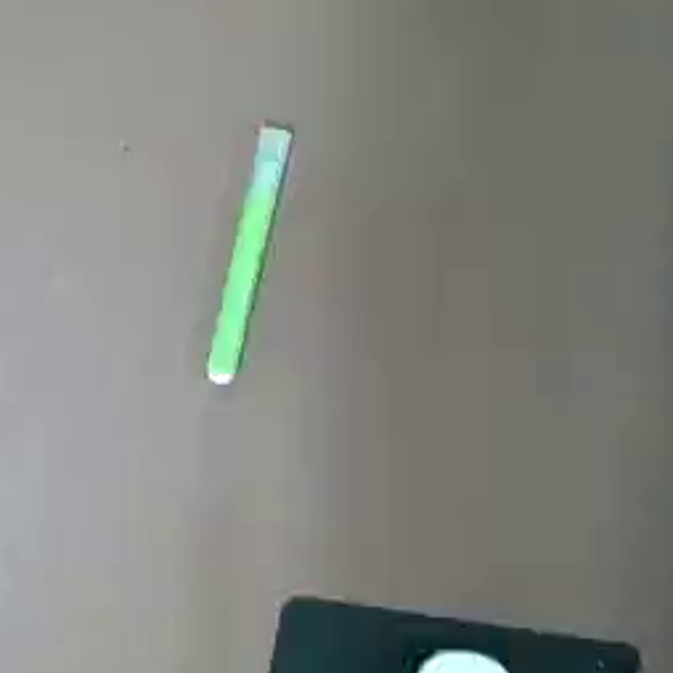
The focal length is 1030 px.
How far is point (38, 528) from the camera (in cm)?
57.3
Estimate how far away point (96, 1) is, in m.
0.514
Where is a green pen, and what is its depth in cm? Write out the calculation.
Location: (258, 210)
Endpoints: (221, 383), (277, 125)
Span in the image = √((277 − 221)² + (383 − 125)²) = 264 px
Actual span ≈ 13.7 cm
Depth = focal length × actual span ÷ span in the image = 1030 × 13.7 ÷ 264 = 53.5 cm
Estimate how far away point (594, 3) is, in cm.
51.1
